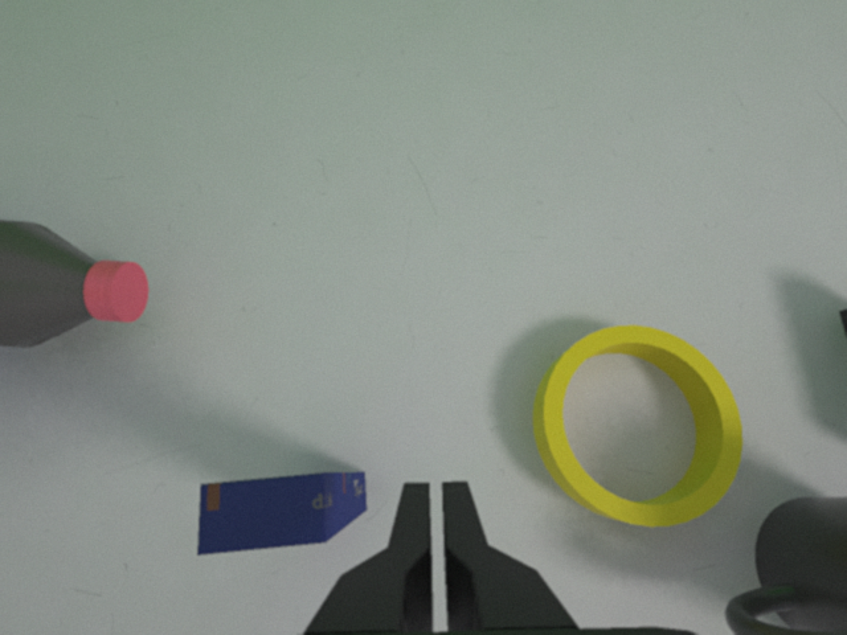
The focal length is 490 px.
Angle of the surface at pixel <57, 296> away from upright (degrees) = 46
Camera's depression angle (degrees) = 73
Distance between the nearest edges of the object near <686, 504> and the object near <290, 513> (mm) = 88
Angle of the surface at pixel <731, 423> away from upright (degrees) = 90
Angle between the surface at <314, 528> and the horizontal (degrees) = 1
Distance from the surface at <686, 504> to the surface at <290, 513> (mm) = 182
